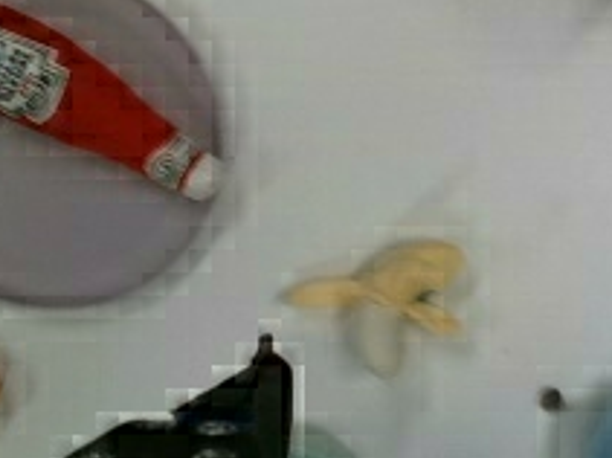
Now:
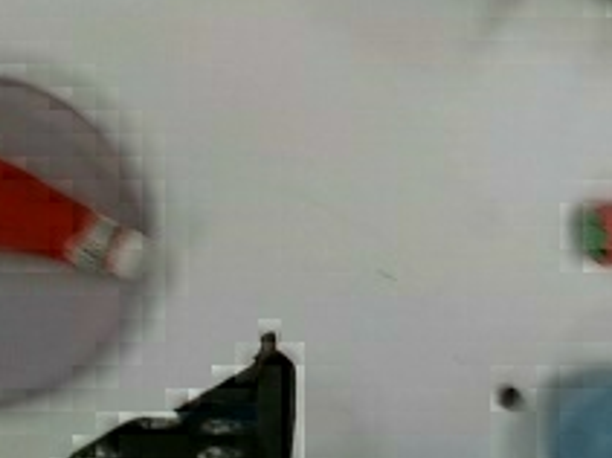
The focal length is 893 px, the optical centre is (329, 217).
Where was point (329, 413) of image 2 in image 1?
hidden
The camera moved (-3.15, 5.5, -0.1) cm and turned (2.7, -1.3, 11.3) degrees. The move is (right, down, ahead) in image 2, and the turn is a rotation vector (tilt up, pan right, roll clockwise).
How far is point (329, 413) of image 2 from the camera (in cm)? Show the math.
Same point in image 1: hidden, so can't triangulate
Depth by eye: about 61.5 cm
